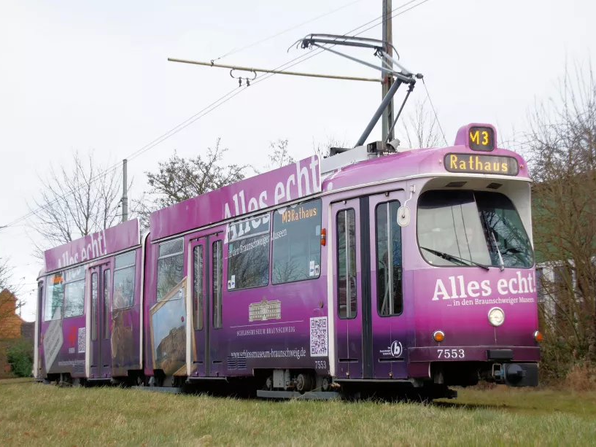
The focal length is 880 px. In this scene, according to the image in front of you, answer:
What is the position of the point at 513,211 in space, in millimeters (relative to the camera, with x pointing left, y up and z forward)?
(-2773, 150, 11246)

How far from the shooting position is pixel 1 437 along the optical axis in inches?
370

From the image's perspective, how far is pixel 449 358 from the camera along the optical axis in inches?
403

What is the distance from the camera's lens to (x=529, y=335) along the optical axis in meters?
10.7

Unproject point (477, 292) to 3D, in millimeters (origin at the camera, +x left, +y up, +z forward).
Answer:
(-2154, -832, 10481)

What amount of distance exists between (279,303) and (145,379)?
20.7 feet

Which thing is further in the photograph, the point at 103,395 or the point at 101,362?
the point at 101,362

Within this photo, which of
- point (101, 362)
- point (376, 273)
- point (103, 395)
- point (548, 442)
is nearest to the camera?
point (548, 442)

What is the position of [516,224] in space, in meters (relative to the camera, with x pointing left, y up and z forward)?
(-2.82, -0.01, 11.24)

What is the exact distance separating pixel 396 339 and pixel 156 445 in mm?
3538

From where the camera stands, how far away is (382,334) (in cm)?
1072

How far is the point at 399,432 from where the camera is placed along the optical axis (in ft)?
25.2

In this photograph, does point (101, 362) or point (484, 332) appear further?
point (101, 362)

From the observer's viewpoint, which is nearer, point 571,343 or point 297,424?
point 297,424

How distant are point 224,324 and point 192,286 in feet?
4.54

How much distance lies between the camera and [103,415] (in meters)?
10.7

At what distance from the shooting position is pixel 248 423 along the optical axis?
9.29 m

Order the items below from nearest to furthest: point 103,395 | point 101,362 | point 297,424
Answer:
1. point 297,424
2. point 103,395
3. point 101,362

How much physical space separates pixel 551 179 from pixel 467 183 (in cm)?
514

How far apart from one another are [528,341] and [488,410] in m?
1.26

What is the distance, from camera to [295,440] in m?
7.81

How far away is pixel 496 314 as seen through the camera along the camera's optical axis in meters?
10.5

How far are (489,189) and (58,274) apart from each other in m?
15.3
